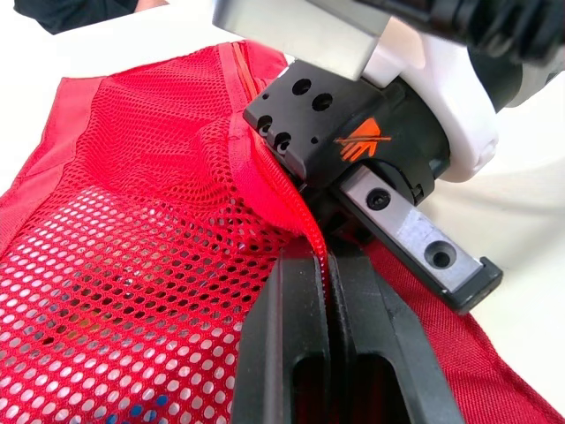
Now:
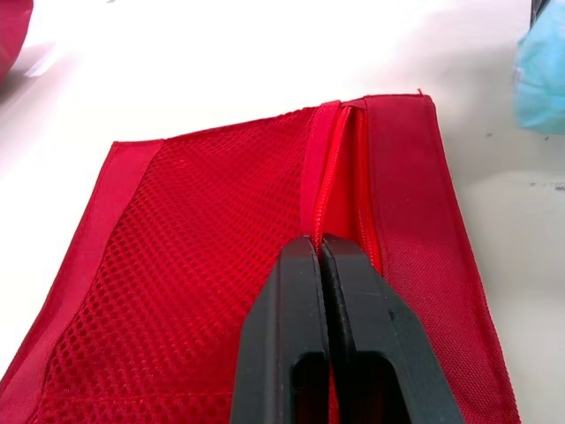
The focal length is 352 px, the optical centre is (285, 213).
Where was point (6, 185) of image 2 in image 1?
out of view
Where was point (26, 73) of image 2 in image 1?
out of view
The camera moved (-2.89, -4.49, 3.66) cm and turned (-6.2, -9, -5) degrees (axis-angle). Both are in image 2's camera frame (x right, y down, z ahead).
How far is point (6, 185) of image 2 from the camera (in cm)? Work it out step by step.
Match in image 1: out of view, so can't triangulate
Estimated depth: about 22.9 cm
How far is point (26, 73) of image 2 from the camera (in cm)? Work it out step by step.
Match in image 1: out of view, so can't triangulate
Estimated depth: about 37.3 cm
